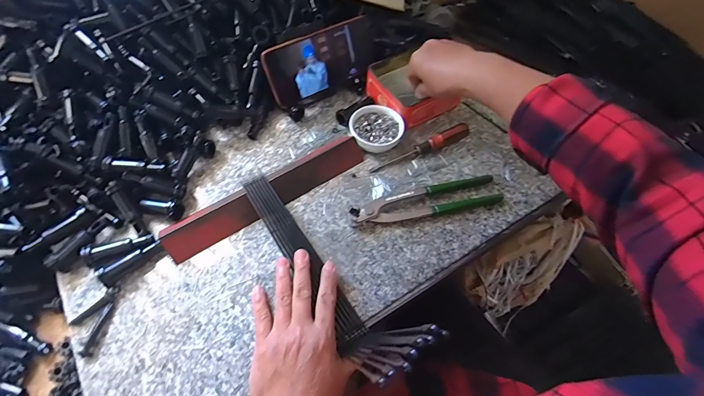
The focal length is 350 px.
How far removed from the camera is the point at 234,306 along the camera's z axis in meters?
0.37

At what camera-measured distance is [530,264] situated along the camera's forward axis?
35.85 inches

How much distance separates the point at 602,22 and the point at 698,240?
54.1 centimetres

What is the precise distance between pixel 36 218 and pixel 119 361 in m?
0.19

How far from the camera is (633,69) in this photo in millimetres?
581

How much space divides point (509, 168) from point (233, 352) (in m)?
0.41

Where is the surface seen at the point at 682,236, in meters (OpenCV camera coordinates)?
(0.242, 0.028, 0.253)

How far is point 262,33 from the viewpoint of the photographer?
0.49 meters

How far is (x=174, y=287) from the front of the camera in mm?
373

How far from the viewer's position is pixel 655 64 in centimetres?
56.6

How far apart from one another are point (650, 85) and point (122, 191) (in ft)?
2.60

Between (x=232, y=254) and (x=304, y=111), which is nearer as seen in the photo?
(x=232, y=254)

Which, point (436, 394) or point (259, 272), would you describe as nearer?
point (259, 272)

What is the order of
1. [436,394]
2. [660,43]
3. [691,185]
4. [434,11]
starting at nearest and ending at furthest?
[691,185], [436,394], [660,43], [434,11]

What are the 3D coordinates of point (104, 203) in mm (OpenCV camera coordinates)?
(-284, 6, 395)

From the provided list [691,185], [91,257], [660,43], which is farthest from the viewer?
[660,43]

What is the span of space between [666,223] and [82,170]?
57.5cm

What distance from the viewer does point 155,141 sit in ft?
1.43

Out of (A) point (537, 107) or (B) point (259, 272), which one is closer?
(A) point (537, 107)

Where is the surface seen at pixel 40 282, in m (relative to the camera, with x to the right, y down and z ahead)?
(-0.331, 0.090, 0.367)

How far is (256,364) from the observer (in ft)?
1.04

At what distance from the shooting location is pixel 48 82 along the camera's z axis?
429mm

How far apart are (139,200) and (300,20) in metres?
0.33
